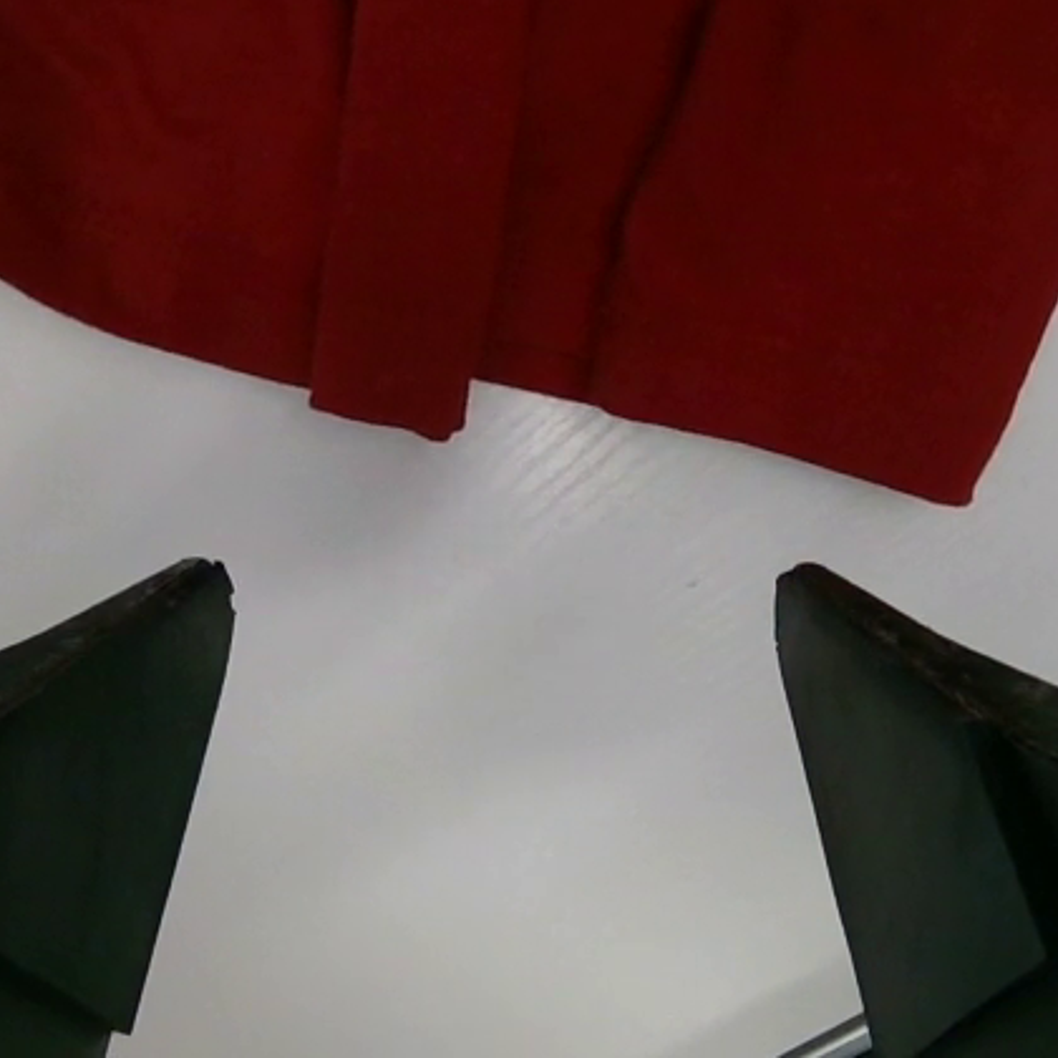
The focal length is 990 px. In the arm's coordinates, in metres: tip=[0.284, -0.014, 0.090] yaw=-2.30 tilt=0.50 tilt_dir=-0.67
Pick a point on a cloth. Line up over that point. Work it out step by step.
Cloth: at (731, 144)
Where the gripper would land: (527, 405)
Offset right in the picture: about 0.041 m
Offset up in the picture: about 0.056 m
Picture right, in the arm's axes = (cos(yaw), sin(yaw)) = (cos(-2.30), sin(-2.30)) = (-0.666, -0.746)
Picture up, in the arm's axes = (-sin(yaw), cos(yaw)) = (0.746, -0.666)
Move = offset right * picture right + offset up * picture up = 0.041 * (-0.666, -0.746) + 0.056 * (0.746, -0.666) = (0.014, -0.068) m
Goal = tip + move = (0.284, -0.014) + (0.014, -0.068) = (0.298, -0.082) m
Distance to move = sqrt(0.014^2 + (-0.068)^2) = 0.069 m
Lined up to begin with (within 0.02 m)? 0.069 >= 0.02, so no
